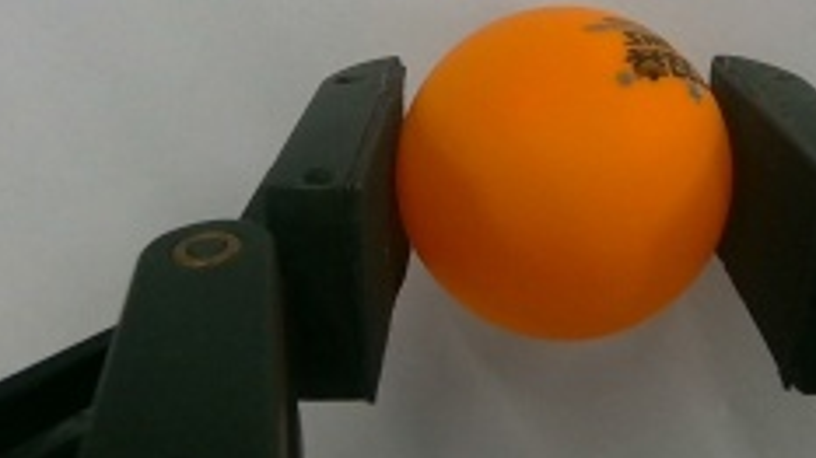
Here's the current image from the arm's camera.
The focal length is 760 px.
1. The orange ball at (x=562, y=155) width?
4 centimetres
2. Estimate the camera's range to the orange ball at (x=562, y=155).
8 centimetres
